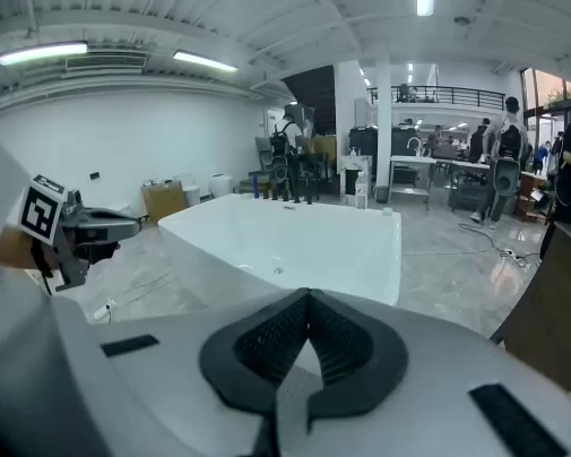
Distance of the spot at 233,82 from the lens (m)? A rough figure will do. Use a full sentence. Seen from the camera, the spot at 233,82 lies at a depth of 2.9 meters.
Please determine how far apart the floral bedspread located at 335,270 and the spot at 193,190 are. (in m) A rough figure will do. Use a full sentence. I can't answer that: there isn't a floral bedspread in the photo.
Give the pixel coordinates of the tub. 290,240
